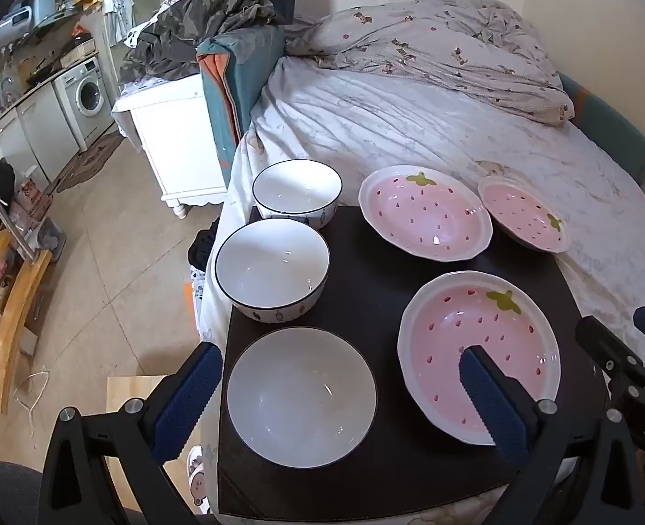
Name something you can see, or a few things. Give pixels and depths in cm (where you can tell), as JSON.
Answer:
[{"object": "wooden rack", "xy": [11, 306]}, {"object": "dark board", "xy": [375, 293], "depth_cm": 31.3}, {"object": "white cabinet", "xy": [174, 138], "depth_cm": 73.5}]

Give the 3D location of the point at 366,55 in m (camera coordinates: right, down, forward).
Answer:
(0.167, -0.851, 0.910)

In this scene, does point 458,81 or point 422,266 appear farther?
point 458,81

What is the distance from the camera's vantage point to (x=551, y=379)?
205mm

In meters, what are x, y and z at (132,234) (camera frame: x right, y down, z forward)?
(-0.825, -0.124, 1.007)

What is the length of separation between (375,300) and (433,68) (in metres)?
1.002

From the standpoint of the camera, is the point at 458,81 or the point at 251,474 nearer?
the point at 251,474

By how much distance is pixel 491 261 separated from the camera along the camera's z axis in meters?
0.343

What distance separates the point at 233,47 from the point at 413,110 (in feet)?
1.583

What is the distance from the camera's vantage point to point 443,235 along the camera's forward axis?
1.199 feet

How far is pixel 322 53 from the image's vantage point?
98.7 centimetres

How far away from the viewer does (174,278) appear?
2.841ft

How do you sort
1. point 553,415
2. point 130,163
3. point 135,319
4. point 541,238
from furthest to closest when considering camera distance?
1. point 130,163
2. point 135,319
3. point 541,238
4. point 553,415

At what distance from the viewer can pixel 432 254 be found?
0.332 metres

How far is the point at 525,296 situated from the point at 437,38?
106.8cm

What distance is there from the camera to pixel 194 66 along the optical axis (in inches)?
21.05

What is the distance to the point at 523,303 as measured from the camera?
0.268 m

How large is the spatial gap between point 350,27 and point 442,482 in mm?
1374
